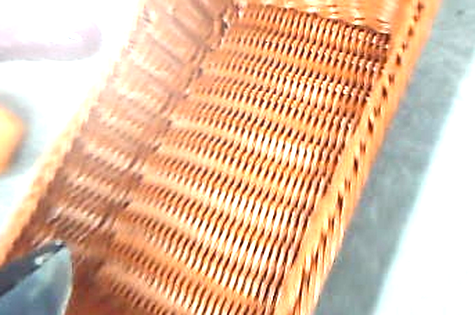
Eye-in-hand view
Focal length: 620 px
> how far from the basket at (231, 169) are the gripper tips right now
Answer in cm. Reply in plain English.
26.7 centimeters away.
